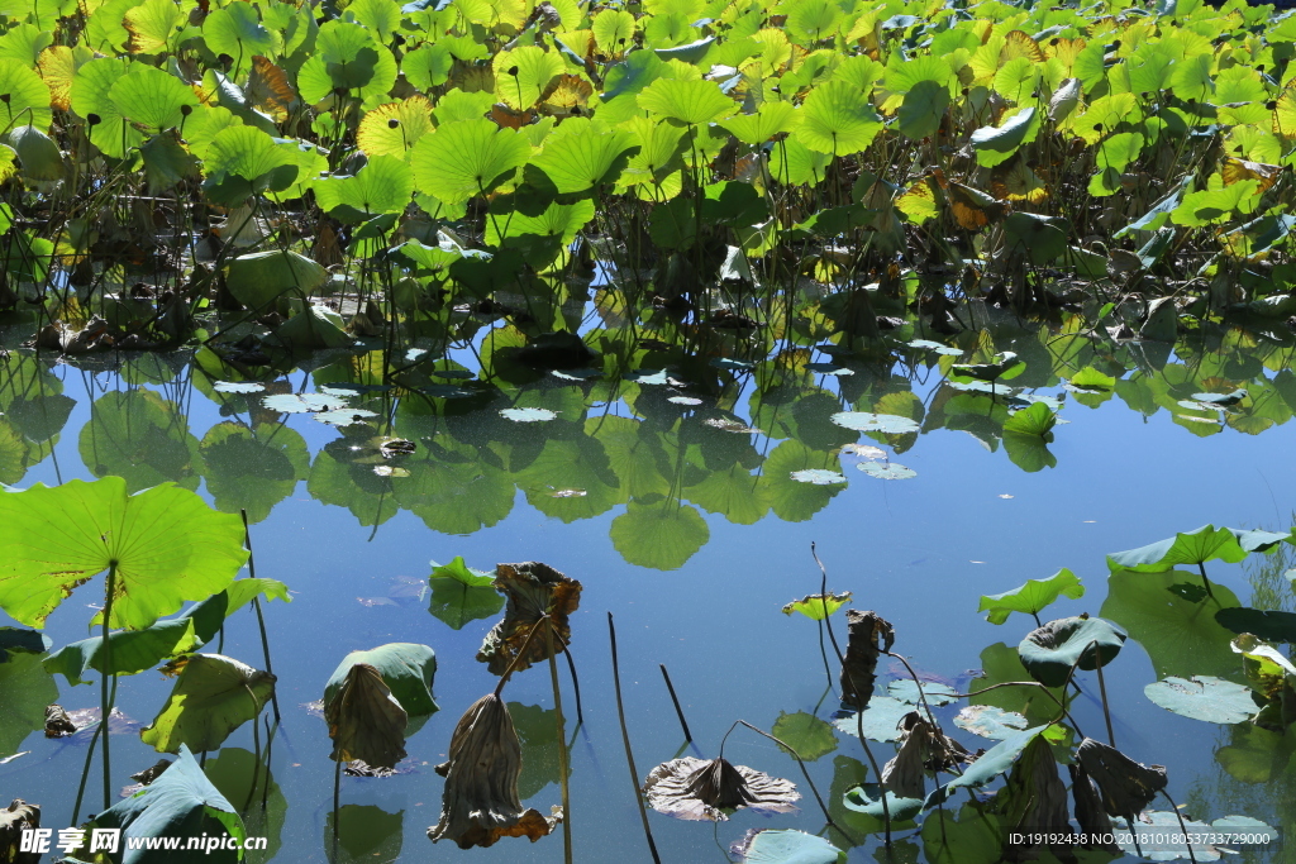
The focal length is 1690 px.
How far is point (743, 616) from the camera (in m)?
4.028
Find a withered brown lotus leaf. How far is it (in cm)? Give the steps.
Pixel: (486, 781)
Opposite edges: (482, 697), (489, 845)
Span in pixels = sqrt((489 - 482)^2 + (845 - 697)^2) = 148 px
Actual span ≈ 26.1 cm
Distance = focal length * actual span / span in pixels = 1690 * 26.1 / 148 = 298.0 cm
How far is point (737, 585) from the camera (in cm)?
423.2
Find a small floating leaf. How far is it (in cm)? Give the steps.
Pixel: (1204, 698)
Opposite edges: (1143, 690), (1258, 706)
Span in pixels = sqrt((1258 - 1143)^2 + (706 - 690)^2) = 116 px
Actual span ≈ 24.9 cm
Distance = focal length * actual span / span in pixels = 1690 * 24.9 / 116 = 362.8 cm
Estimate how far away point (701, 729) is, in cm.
348.9
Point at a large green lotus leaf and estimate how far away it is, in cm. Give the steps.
Pixel: (162, 634)
Opposite edges: (51, 672), (286, 587)
Span in pixels = sqrt((286 - 51)^2 + (672 - 587)^2) = 250 px
Actual span ≈ 48.0 cm
Distance = focal length * actual span / span in pixels = 1690 * 48.0 / 250 = 324.5 cm
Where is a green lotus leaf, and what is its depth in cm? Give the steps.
Pixel: (208, 703)
Opposite edges: (144, 743), (268, 672)
Span in pixels = sqrt((268 - 144)^2 + (743 - 672)^2) = 143 px
Actual span ≈ 27.3 cm
Distance = focal length * actual span / span in pixels = 1690 * 27.3 / 143 = 322.6 cm
